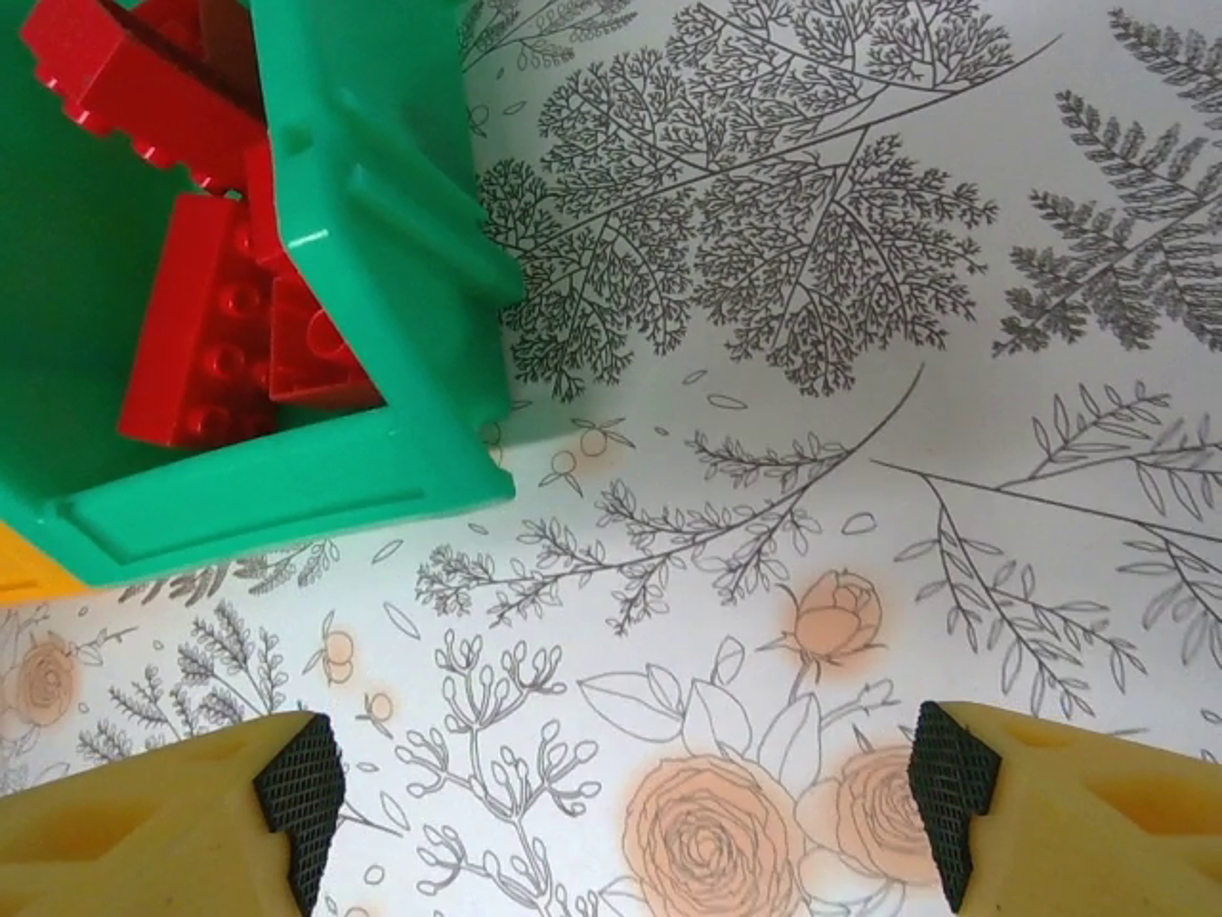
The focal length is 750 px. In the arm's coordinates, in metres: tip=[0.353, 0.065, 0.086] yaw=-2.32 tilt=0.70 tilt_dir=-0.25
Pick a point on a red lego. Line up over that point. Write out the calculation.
Red lego: at (197, 392)
Spot straight below the gripper: (749, 672)
Gap right in the picture ≈ -0.128 m
Gap up in the picture ≈ 0.069 m
Picture right, in the arm's axes = (cos(yaw), sin(yaw)) = (cos(-2.32), sin(-2.32)) = (-0.681, -0.732)
Picture up, in the arm's axes = (-sin(yaw), cos(yaw)) = (0.732, -0.681)
Move = gap right × picture right + gap up × picture up = -0.128 × (-0.681, -0.732) + 0.069 × (0.732, -0.681) = (0.138, 0.047) m
New position = tip + move = (0.353, 0.065) + (0.138, 0.047) = (0.491, 0.112) m
Distance to move = √(0.138² + 0.047²) = 0.146 m
Lined up before the move (within 0.02 m)? 0.146 ≥ 0.02, so no
